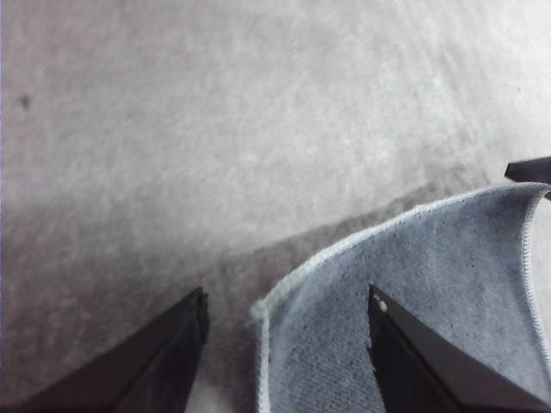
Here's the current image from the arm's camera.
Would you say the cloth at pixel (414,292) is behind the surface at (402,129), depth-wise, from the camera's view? No
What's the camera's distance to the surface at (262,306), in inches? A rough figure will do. 6 in
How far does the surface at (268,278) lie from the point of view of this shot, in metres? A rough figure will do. 0.15 m
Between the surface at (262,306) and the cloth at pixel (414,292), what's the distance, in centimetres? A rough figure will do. 10 cm
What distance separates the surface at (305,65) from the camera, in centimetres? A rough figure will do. 20 cm
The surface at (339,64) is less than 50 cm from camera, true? Yes
